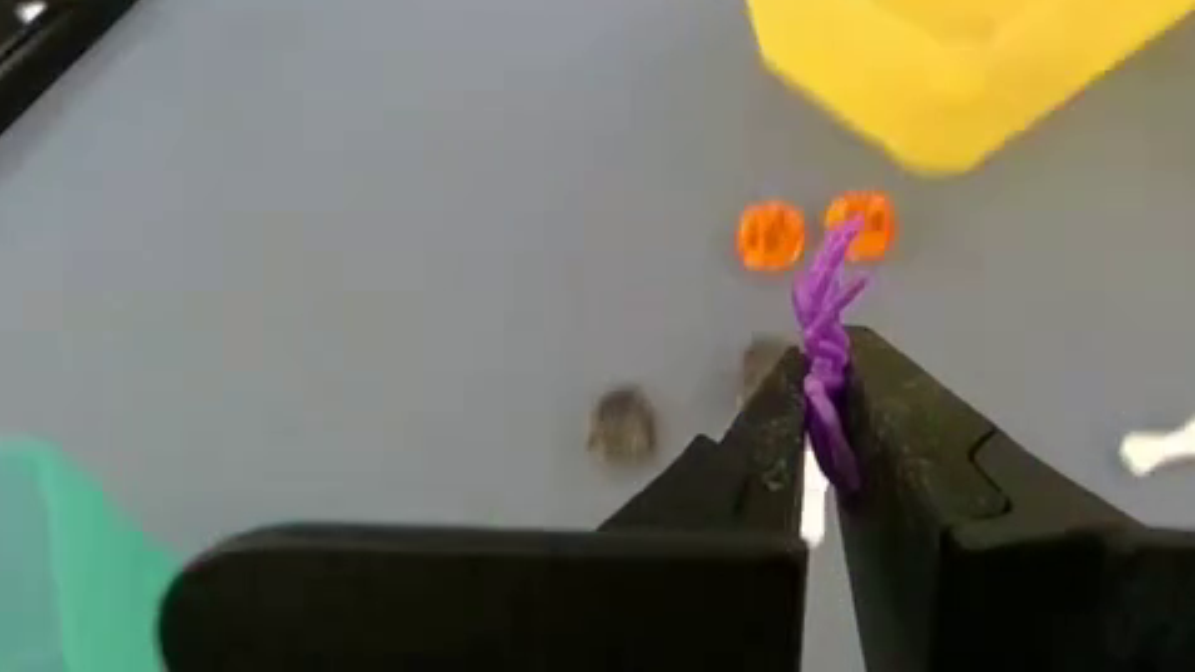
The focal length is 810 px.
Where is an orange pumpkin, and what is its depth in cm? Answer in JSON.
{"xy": [772, 221], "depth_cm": 27.7}
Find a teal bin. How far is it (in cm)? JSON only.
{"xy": [33, 570], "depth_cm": 20.2}
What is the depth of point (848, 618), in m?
0.200
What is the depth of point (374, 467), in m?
0.241
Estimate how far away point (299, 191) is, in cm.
32.2
